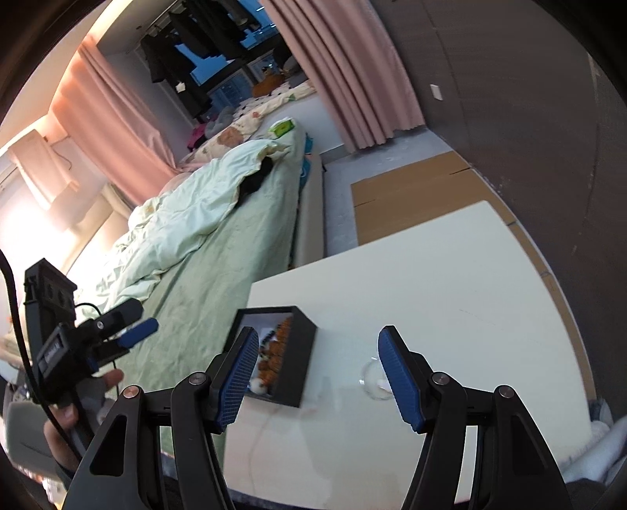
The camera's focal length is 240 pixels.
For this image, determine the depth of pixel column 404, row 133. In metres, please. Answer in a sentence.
It's about 1.50 m away.
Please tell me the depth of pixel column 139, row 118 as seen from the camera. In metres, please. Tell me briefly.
1.20 m, roughly.
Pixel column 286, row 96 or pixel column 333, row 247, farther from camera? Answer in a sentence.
Pixel column 286, row 96 is more distant.
